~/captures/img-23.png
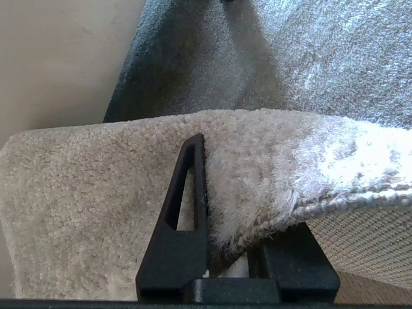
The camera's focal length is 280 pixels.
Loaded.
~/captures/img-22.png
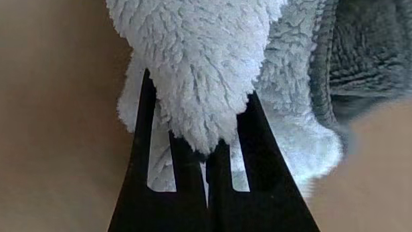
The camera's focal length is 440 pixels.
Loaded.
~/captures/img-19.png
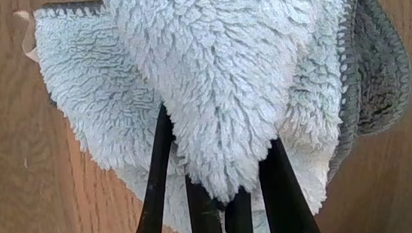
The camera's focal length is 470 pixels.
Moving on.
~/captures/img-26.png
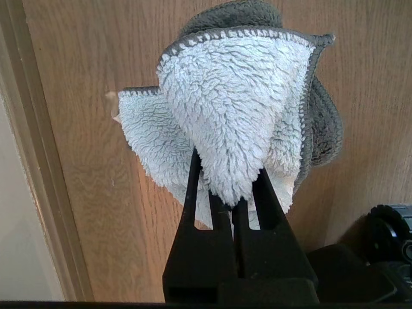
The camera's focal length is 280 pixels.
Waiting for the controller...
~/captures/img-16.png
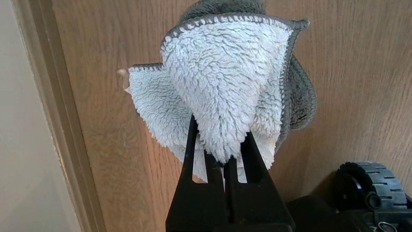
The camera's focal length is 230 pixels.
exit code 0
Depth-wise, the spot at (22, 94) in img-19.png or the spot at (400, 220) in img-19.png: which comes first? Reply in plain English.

The spot at (22, 94) in img-19.png is in front.

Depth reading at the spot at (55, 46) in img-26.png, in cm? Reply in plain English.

Roughly 41.4 centimeters.

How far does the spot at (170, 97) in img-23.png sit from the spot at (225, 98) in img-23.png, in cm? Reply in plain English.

About 11.2 centimeters apart.

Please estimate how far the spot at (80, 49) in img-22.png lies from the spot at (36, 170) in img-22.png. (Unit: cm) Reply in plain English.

It comes to 5.1 centimeters.

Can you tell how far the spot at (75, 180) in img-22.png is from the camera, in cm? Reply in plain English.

Somewhere near 16.9 centimeters.

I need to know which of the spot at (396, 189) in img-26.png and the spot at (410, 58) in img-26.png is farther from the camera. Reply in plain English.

The farther one is the spot at (396, 189) in img-26.png.

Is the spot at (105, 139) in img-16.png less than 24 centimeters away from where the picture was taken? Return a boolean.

false

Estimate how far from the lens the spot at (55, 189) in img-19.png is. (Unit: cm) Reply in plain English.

53.0 centimeters, roughly.

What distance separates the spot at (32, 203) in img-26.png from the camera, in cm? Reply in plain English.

Close to 45.6 centimeters.

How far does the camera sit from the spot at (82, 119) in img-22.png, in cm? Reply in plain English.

Roughly 17.1 centimeters.

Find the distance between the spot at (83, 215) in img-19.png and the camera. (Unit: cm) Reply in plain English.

The depth is 54.8 centimeters.

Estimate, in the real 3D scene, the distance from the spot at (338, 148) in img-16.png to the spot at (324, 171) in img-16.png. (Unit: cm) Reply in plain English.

About 6.3 centimeters apart.

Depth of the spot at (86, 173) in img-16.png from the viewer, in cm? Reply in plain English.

Estimated at 53.5 centimeters.

